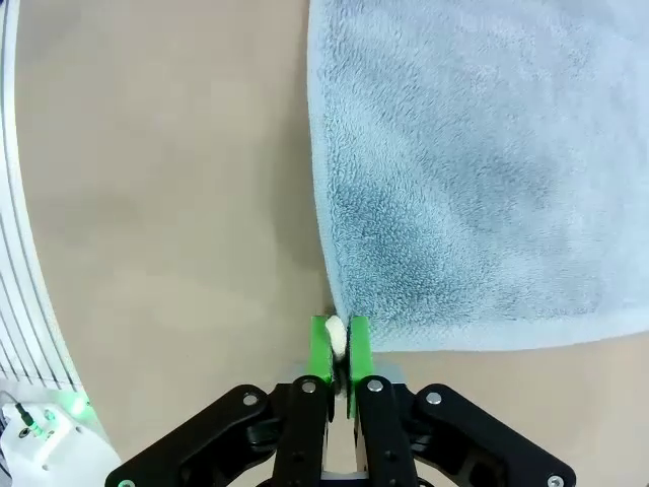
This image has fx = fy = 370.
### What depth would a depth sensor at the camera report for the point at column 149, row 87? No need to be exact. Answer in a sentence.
From the viewpoint of this photo, the point at column 149, row 87 is 13cm away.

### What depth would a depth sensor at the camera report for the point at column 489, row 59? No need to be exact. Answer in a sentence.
From the viewpoint of this photo, the point at column 489, row 59 is 13cm away.

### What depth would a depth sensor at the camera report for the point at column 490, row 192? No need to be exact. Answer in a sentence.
From the viewpoint of this photo, the point at column 490, row 192 is 15cm away.

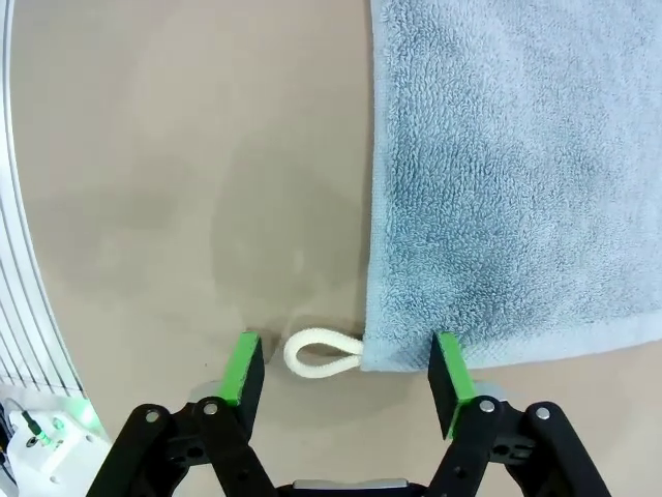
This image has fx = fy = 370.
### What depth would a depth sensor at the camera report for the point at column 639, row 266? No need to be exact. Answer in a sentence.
From the viewpoint of this photo, the point at column 639, row 266 is 13cm away.

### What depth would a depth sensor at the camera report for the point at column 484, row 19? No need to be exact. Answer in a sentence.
From the viewpoint of this photo, the point at column 484, row 19 is 10cm away.

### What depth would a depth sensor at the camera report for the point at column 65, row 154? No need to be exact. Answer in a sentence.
From the viewpoint of this photo, the point at column 65, row 154 is 12cm away.

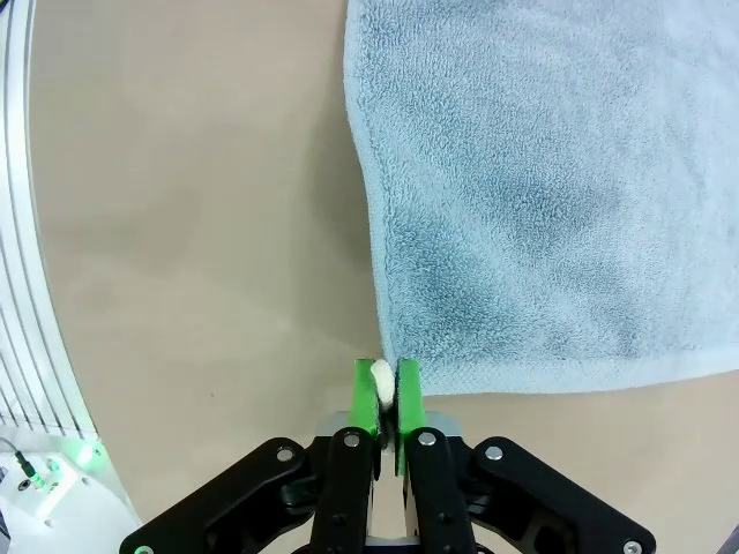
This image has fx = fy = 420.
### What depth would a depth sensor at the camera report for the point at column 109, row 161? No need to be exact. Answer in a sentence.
From the viewpoint of this photo, the point at column 109, row 161 is 15cm away.

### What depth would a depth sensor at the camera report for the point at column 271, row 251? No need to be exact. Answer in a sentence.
From the viewpoint of this photo, the point at column 271, row 251 is 17cm away.

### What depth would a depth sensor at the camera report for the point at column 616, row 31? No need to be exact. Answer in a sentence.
From the viewpoint of this photo, the point at column 616, row 31 is 14cm away.

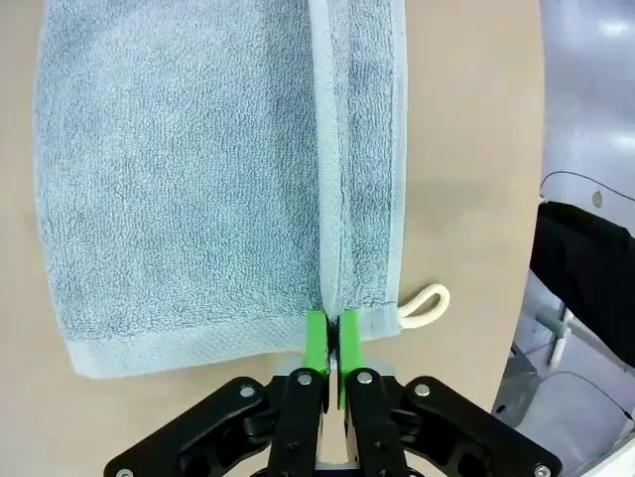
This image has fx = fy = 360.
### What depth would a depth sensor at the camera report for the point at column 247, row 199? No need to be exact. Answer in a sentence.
From the viewpoint of this photo, the point at column 247, row 199 is 15cm away.

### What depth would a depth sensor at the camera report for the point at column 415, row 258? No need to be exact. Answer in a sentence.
From the viewpoint of this photo, the point at column 415, row 258 is 18cm away.

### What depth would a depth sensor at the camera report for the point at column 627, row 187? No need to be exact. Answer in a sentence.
From the viewpoint of this photo, the point at column 627, row 187 is 130cm away.

